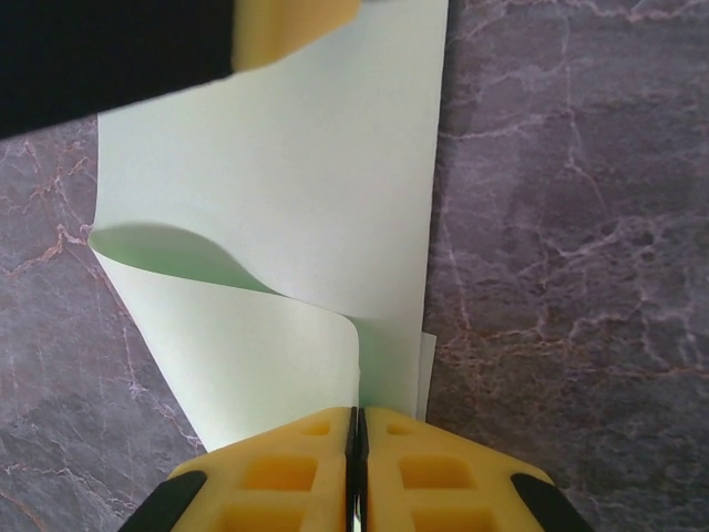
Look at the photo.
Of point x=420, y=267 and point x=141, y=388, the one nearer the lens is point x=420, y=267.
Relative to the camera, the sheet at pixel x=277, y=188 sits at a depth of 93 millimeters.
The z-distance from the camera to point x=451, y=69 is 73 millimeters.
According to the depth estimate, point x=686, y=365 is 65 millimeters from the camera.
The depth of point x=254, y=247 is 98 millimeters.
